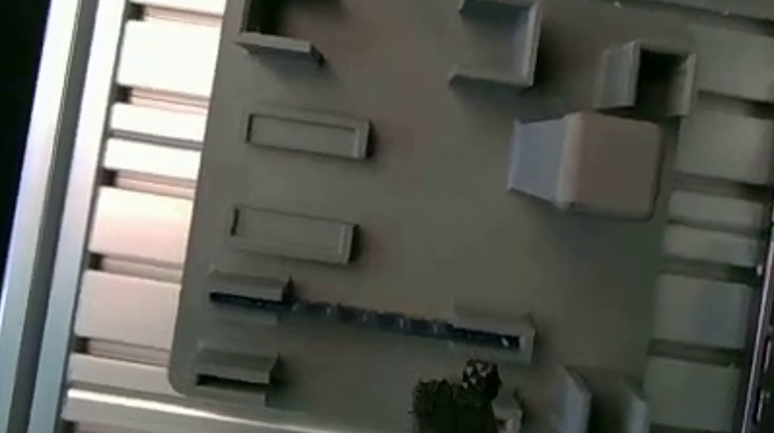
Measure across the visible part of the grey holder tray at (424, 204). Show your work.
Real span ≈ 21.4 cm
Edge pixels: (201, 177), (659, 242)
Span in pixels = √((659 - 201)² + (242 - 177)²) = 463 px
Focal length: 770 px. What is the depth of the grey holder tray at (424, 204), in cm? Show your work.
Distance from the camera = focal length · real span / span in pixels = 770 · 21.4 / 463 = 35.6 cm
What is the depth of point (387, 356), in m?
0.35
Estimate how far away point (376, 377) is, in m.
0.35
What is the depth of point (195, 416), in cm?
35.8
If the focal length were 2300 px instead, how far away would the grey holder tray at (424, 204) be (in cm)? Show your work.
Distance from the camera = focal length · real span / span in pixels = 2300 · 21.4 / 463 = 106.3 cm
